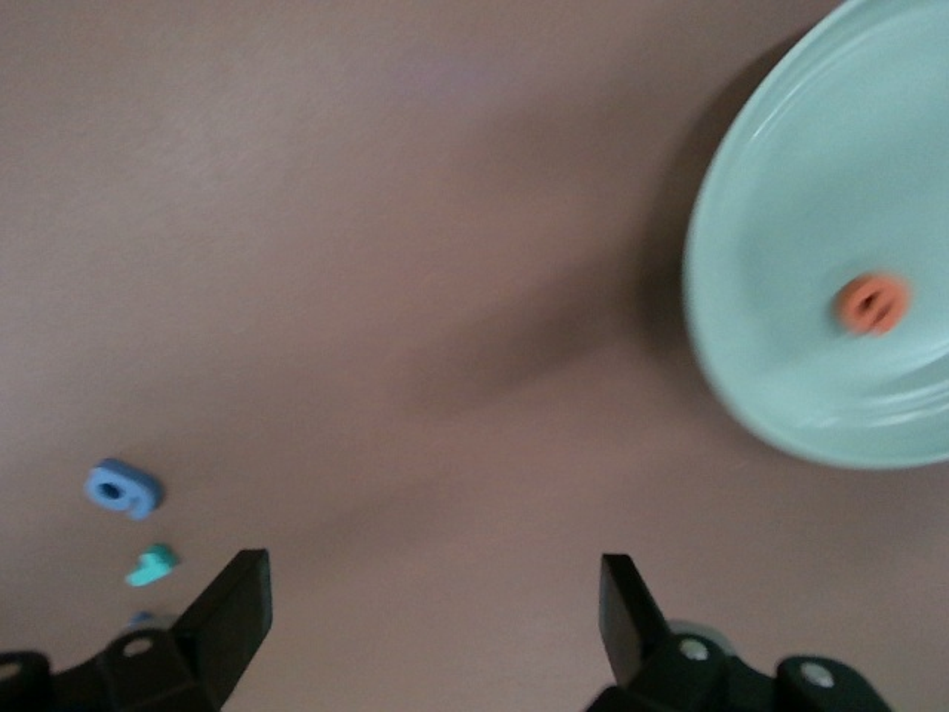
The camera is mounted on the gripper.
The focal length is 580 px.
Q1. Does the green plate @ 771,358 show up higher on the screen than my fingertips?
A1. Yes.

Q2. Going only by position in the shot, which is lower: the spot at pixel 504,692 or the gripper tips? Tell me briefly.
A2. The spot at pixel 504,692 is lower in the shot.

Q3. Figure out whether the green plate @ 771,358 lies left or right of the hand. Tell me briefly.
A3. Confirmed: right.

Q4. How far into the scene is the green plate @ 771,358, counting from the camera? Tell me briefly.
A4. Its depth is about 25.5 centimeters.

